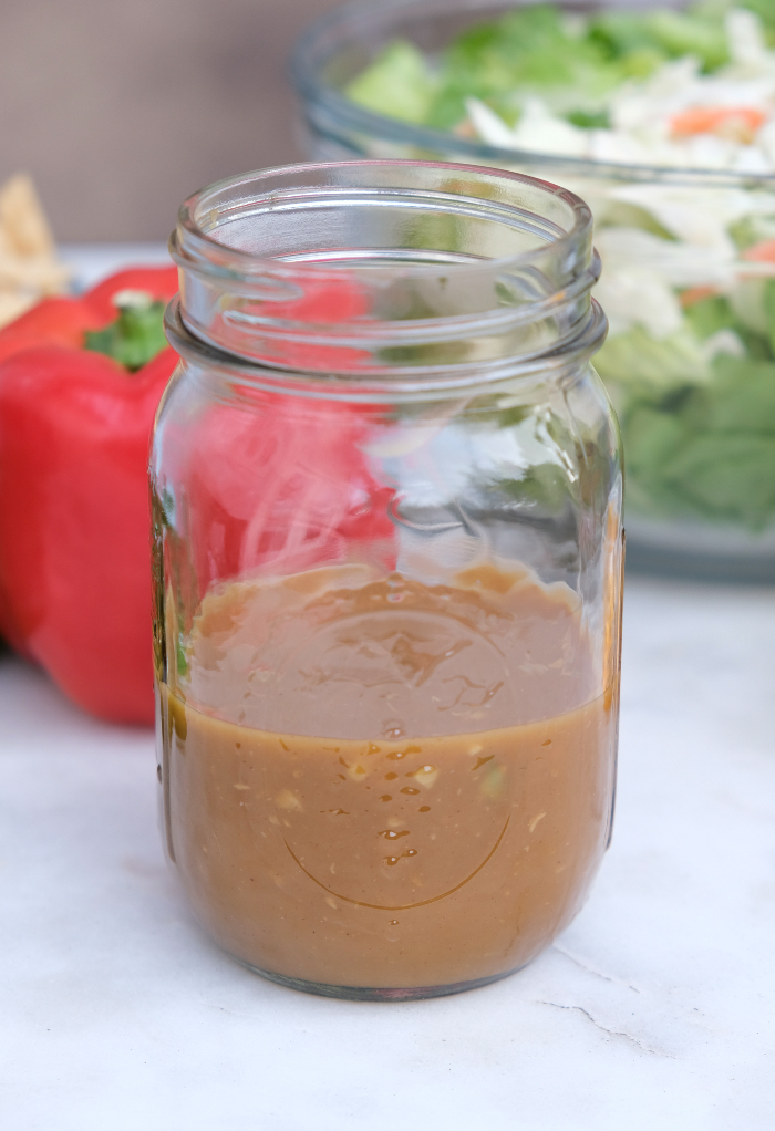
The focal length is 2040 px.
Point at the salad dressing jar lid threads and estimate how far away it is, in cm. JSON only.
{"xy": [388, 269], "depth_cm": 32.0}
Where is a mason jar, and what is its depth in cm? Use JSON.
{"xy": [389, 573], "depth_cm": 35.8}
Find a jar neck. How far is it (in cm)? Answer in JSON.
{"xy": [392, 383], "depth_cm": 33.1}
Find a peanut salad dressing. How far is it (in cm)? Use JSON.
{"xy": [389, 772], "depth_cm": 34.2}
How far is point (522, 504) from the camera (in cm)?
35.0
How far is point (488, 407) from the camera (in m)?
0.343
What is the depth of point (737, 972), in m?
0.375
